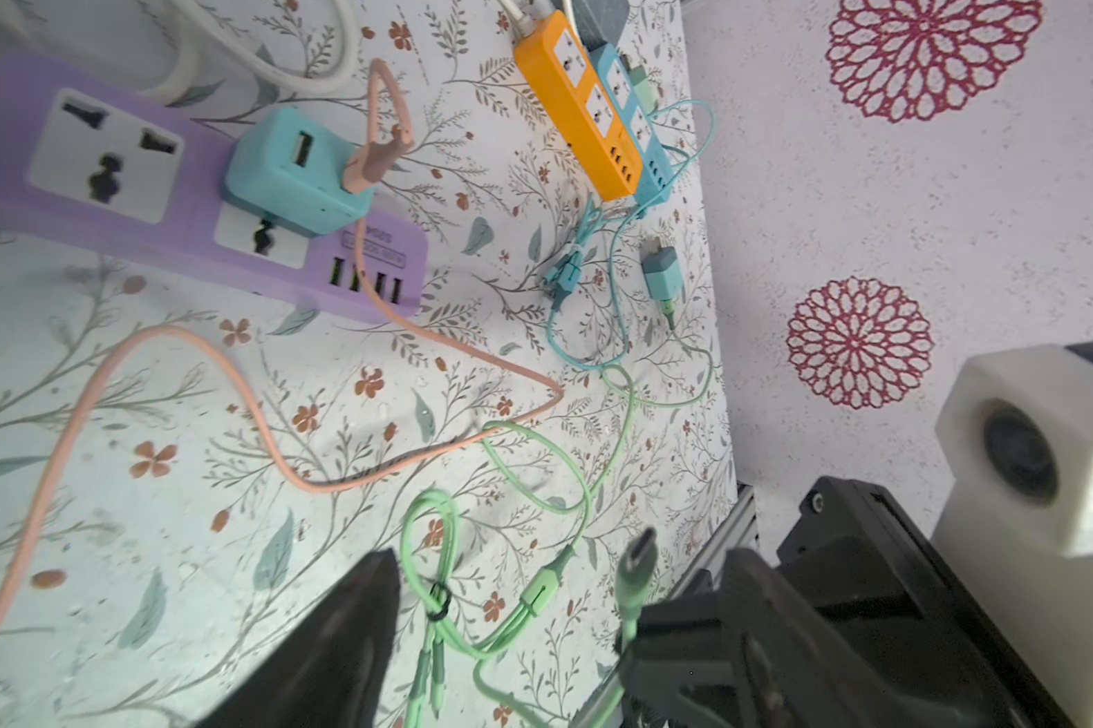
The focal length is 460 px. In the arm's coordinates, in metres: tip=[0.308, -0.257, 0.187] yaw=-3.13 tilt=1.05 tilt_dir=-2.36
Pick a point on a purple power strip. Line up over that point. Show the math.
Purple power strip: pixel (89, 168)
Going straight down, the gripper lands at: (250, 480)
Offset right in the picture ≈ -0.068 m
Offset up in the picture ≈ 0.103 m
Picture right, in the arm's axes = (cos(yaw), sin(yaw)) = (cos(-3.13), sin(-3.13)) = (-1.000, -0.012)
Picture up, in the arm's axes = (-sin(yaw), cos(yaw)) = (0.012, -1.000)
Move = offset right · picture right + offset up · picture up = -0.068 · (-1.000, -0.012) + 0.103 · (0.012, -1.000) = (0.069, -0.102) m
Target = tip + move = (0.308, -0.257) + (0.069, -0.102) = (0.377, -0.359) m
Distance to move = √(0.069² + (-0.102)²) = 0.123 m
Lined up to begin with (within 0.02 m)? 0.123 ≥ 0.02, so no
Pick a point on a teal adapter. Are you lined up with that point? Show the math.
Teal adapter: pixel (287, 165)
Going straight down, the gripper lands at: (250, 480)
Offset right in the picture ≈ -0.023 m, ignoring height (the point only appears right of the landing spot because of the viewpoint)
Offset up in the picture ≈ 0.109 m
Picture right, in the arm's axes = (cos(yaw), sin(yaw)) = (cos(-3.13), sin(-3.13)) = (-1.000, -0.012)
Picture up, in the arm's axes = (-sin(yaw), cos(yaw)) = (0.012, -1.000)
Move = offset right · picture right + offset up · picture up = -0.023 · (-1.000, -0.012) + 0.109 · (0.012, -1.000) = (0.024, -0.109) m
Target = tip + move = (0.308, -0.257) + (0.024, -0.109) = (0.332, -0.366) m
Distance to move = √(0.024² + (-0.109)²) = 0.112 m
Lined up (within 0.02 m)? 0.112 ≥ 0.02, so no
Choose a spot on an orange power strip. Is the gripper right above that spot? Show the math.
Orange power strip: pixel (559, 73)
Going straight down, the gripper lands at: (250, 480)
Offset right in the picture ≈ 0.164 m
Offset up in the picture ≈ 0.264 m
Picture right, in the arm's axes = (cos(yaw), sin(yaw)) = (cos(-3.13), sin(-3.13)) = (-1.000, -0.012)
Picture up, in the arm's axes = (-sin(yaw), cos(yaw)) = (0.012, -1.000)
Move = offset right · picture right + offset up · picture up = 0.164 · (-1.000, -0.012) + 0.264 · (0.012, -1.000) = (-0.161, -0.266) m
Target = tip + move = (0.308, -0.257) + (-0.161, -0.266) = (0.147, -0.523) m
Distance to move = √((-0.161)² + (-0.266)²) = 0.311 m
Lined up (within 0.02 m)? 0.311 ≥ 0.02, so no
